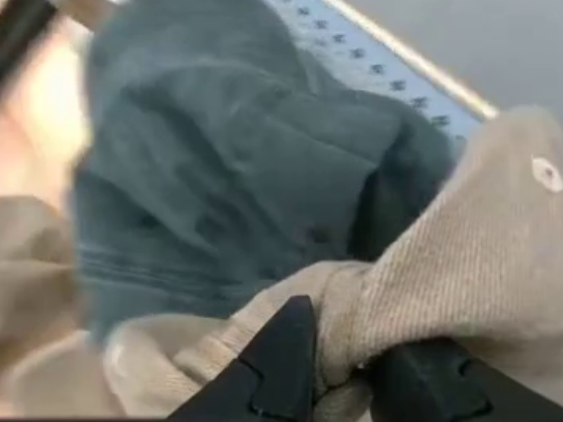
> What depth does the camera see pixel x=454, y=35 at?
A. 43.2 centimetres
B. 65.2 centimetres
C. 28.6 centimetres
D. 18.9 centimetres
A
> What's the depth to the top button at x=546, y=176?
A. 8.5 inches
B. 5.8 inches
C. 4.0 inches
C
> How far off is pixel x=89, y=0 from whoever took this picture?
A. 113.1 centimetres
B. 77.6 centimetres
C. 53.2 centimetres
C
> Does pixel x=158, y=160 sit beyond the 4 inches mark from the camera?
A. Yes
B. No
A
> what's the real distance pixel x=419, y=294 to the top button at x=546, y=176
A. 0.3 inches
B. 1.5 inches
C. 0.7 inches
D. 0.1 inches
B
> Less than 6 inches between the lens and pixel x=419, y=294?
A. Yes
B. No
A
